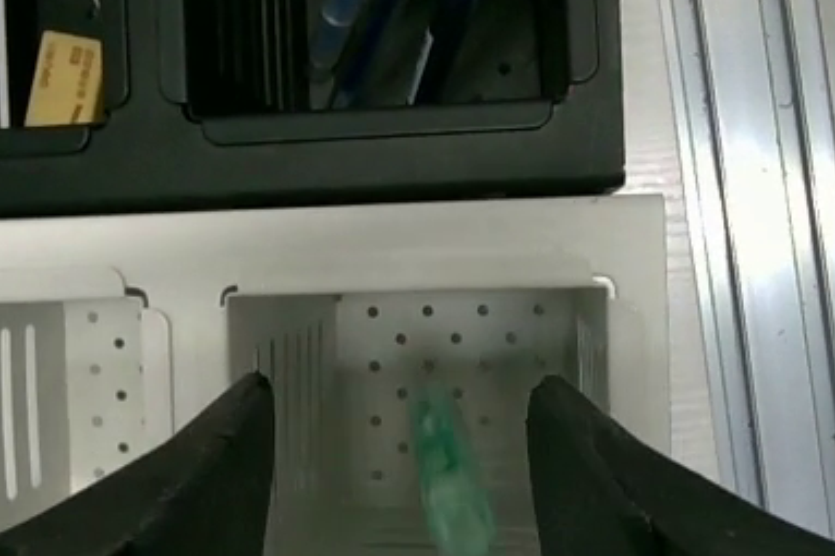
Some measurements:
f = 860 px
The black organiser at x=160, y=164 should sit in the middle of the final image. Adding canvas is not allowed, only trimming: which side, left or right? right
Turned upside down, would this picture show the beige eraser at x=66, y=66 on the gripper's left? no
